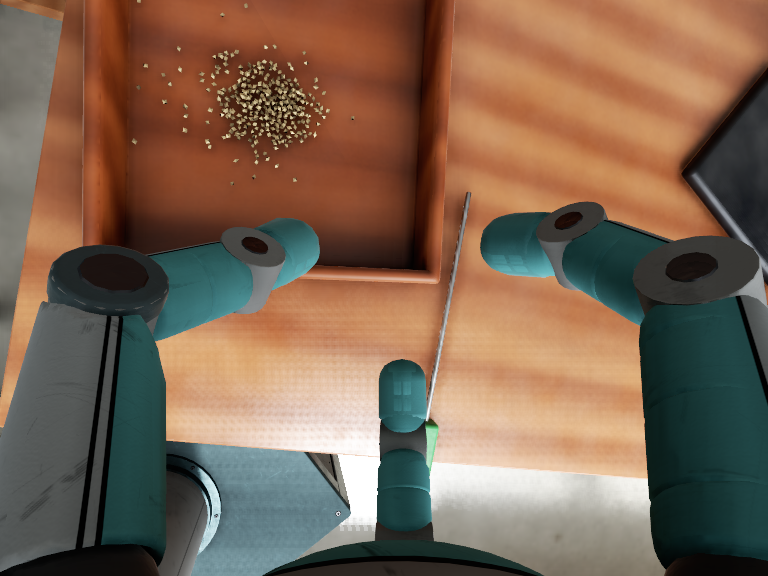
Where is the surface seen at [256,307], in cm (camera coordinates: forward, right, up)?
(13.0, -4.0, -0.6)

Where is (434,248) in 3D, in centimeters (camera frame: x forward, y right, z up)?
(25.6, 3.2, 2.5)

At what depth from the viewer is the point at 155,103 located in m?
0.249

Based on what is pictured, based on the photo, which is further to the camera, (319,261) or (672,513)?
(319,261)

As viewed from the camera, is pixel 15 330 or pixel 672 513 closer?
pixel 672 513

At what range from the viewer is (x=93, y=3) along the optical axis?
207 millimetres

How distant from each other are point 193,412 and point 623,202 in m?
0.364

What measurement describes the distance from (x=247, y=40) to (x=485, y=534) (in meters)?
1.319

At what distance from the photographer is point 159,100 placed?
0.819ft

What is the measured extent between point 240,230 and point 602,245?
10.3cm

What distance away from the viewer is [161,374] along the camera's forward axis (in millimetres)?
82

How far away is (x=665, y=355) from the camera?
7.5 centimetres

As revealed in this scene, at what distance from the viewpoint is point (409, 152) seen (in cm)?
28.6

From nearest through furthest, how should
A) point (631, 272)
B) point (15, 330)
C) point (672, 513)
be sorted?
1. point (672, 513)
2. point (631, 272)
3. point (15, 330)

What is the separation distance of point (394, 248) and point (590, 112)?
195 mm

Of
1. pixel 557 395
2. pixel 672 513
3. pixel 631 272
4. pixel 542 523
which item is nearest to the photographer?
pixel 672 513

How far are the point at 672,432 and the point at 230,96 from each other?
0.911 ft

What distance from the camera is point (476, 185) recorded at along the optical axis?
0.307m

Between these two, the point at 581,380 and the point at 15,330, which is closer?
the point at 15,330

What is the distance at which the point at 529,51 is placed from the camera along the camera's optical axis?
31.0 centimetres

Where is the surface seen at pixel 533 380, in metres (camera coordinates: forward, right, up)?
(0.328, 0.120, -0.074)

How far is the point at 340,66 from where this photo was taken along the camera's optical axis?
27.2 cm

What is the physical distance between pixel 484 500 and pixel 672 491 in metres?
1.276
